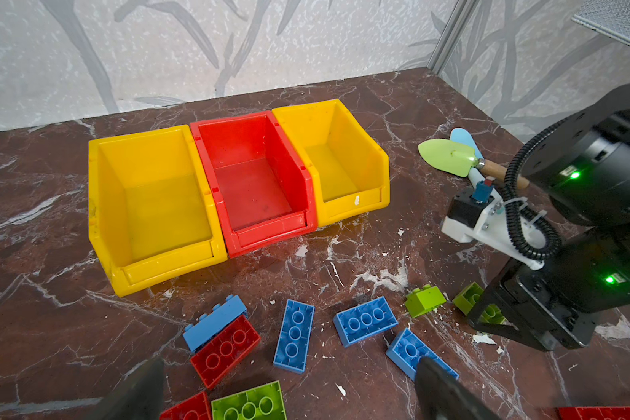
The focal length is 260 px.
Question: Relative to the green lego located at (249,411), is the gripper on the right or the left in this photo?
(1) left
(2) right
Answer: (2)

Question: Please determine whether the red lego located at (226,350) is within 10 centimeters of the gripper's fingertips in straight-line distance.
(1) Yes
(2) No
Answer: (2)

